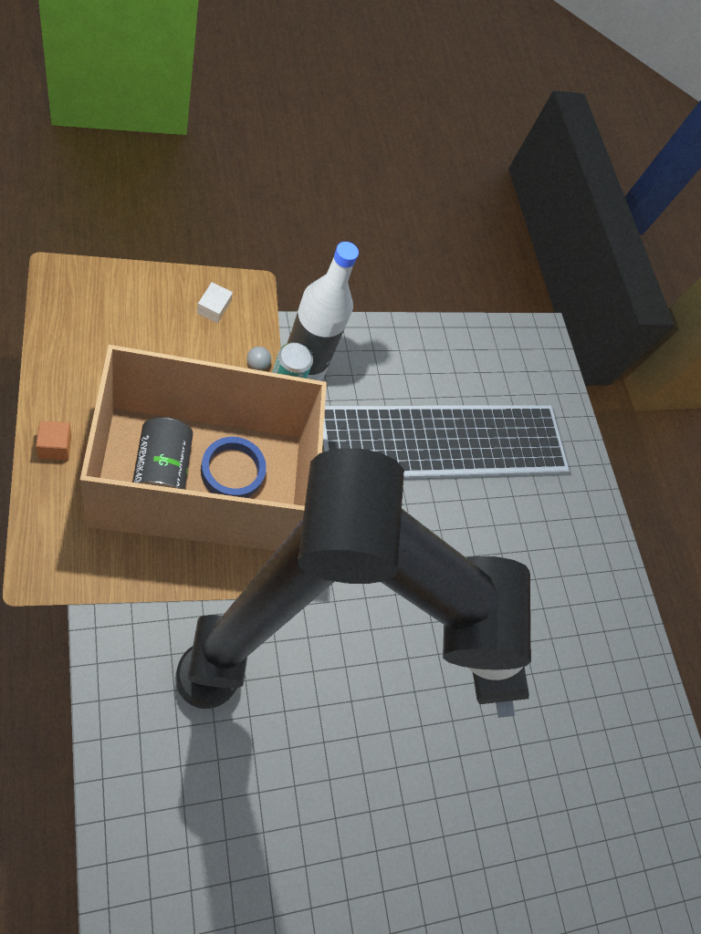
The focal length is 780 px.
Operator: Is the block seen at (214, 302) further back in the scene than the cube seen at (53, 441)? Write 1 for yes and 0 for no.
Robot: 1
Operator: Is the spot at (291, 621) further back in the scene than the spot at (510, 430)? Write 1 for yes and 0 for no.
Robot: 0
Operator: Is the spot at (564, 411) further back in the scene than the spot at (240, 513)? Write 1 for yes and 0 for no.
Robot: 1
Operator: Is the keyboard seen at (452, 438) further back in the scene than the spot at (303, 67)? Write 1 for yes and 0 for no.
Robot: 0
Operator: Is the spot at (420, 464) further back in the scene than the spot at (96, 505)? Write 1 for yes and 0 for no.
Robot: 1
Operator: What distance is there between the block seen at (214, 302) and the spot at (303, 67) in centimetres?
Robot: 180
Operator: how far apart the keyboard seen at (452, 438) and the cube seen at (53, 441)
Give it in centimetres.
Robot: 63
Operator: The spot at (564, 411) to the spot at (420, 464), how far in centimetres?
Robot: 32
